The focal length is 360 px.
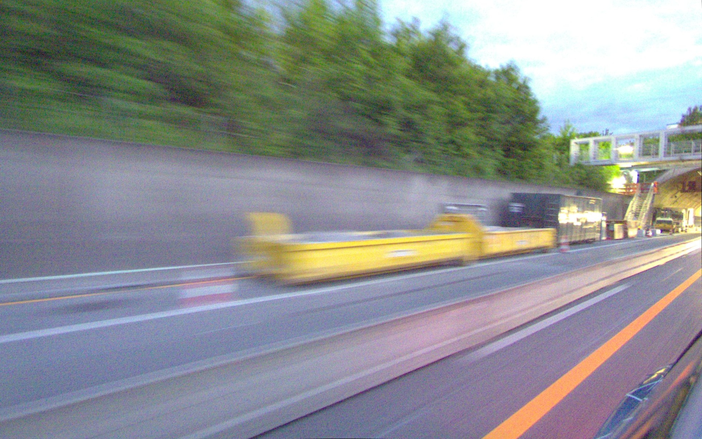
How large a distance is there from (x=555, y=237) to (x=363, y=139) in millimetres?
8916

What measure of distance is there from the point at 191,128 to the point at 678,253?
18.1 m

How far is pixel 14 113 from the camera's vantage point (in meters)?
9.82

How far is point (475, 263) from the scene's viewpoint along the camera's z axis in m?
11.2

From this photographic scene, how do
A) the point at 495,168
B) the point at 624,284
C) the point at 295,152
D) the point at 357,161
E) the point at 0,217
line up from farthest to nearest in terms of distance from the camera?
the point at 495,168 → the point at 357,161 → the point at 295,152 → the point at 624,284 → the point at 0,217

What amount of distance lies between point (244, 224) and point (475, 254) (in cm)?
672

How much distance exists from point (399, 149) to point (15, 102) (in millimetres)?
13654

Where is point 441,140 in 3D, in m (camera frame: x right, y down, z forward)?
(5.16, -3.91, 19.66)

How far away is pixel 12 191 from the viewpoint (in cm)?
719

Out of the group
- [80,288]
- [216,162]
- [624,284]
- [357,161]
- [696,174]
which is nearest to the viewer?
[80,288]

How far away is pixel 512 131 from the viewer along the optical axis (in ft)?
82.2

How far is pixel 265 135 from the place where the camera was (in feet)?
38.5

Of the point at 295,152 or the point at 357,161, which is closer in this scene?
the point at 295,152

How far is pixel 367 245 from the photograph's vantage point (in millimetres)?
8023

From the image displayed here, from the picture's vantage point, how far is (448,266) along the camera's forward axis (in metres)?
10.7

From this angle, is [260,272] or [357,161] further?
[357,161]

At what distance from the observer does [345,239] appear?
877 centimetres

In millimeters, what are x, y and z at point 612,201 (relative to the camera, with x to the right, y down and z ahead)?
(25101, -1228, 34269)

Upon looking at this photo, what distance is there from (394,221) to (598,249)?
10231 millimetres

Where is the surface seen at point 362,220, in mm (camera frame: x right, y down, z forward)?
(592, 192, 13258)

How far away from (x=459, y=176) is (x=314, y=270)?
11890 millimetres

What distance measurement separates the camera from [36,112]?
28.8ft

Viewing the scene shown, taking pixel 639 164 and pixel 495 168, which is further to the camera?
pixel 639 164
